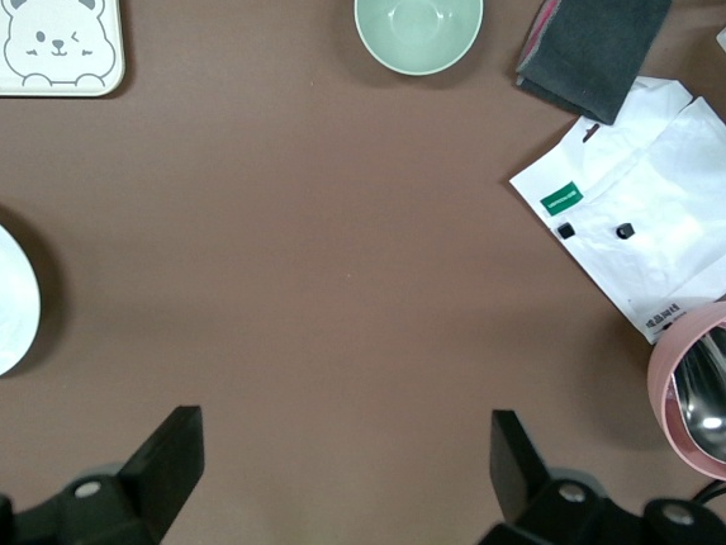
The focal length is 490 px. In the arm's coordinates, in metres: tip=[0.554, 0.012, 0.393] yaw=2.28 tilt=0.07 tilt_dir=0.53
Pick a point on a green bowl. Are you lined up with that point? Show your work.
Green bowl: pixel (418, 3)
Where the gripper would land: (374, 232)
Gap right in the image ≈ 0.047 m
Gap up in the image ≈ 0.236 m
Image right, in the arm's axes = (cos(yaw), sin(yaw)) = (cos(2.28), sin(2.28)) = (-0.651, 0.759)
Image up, in the arm's axes = (-sin(yaw), cos(yaw)) = (-0.759, -0.651)
Move = gap right · image right + gap up · image up = 0.047 · (-0.651, 0.759) + 0.236 · (-0.759, -0.651) = (-0.210, -0.118) m
Target = tip + move = (0.554, 0.012) + (-0.210, -0.118) = (0.344, -0.106) m
Length of the move = √((-0.210)² + (-0.118)²) = 0.241 m
Lined up (within 0.02 m)? 0.241 ≥ 0.02, so no
